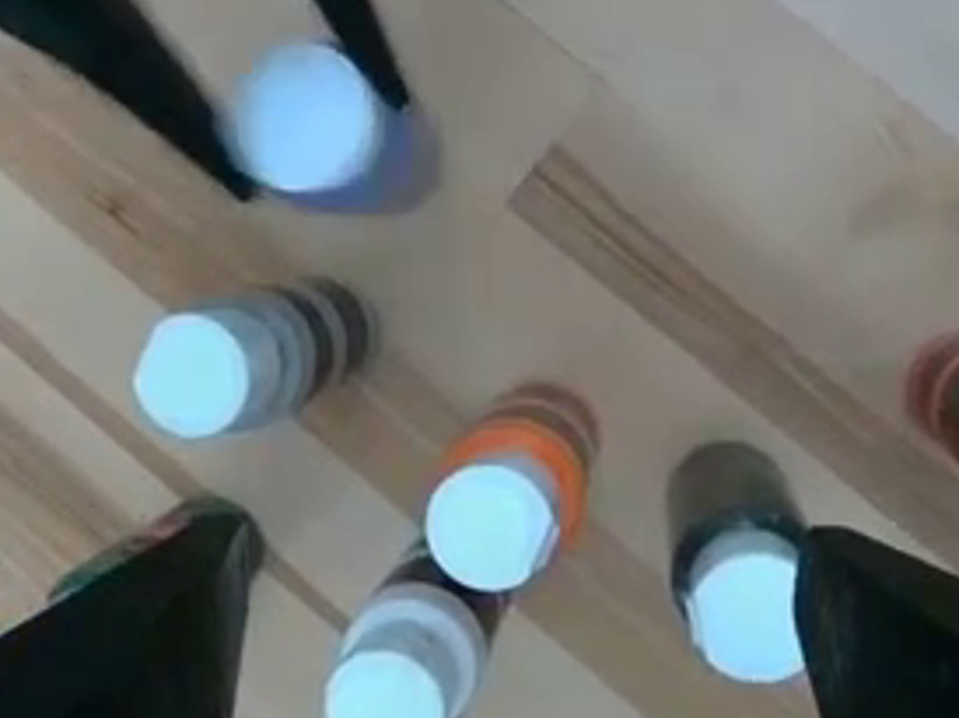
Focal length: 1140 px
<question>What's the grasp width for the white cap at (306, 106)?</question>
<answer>27 mm</answer>
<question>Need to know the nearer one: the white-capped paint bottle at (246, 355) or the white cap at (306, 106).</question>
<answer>the white cap</answer>
